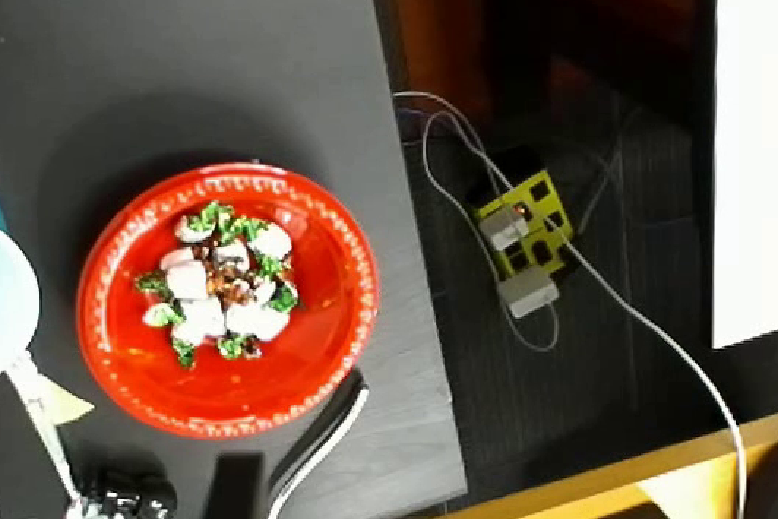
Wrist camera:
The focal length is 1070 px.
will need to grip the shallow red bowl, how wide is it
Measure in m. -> Around 0.180 meters
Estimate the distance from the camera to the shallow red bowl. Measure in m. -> Around 0.689 meters
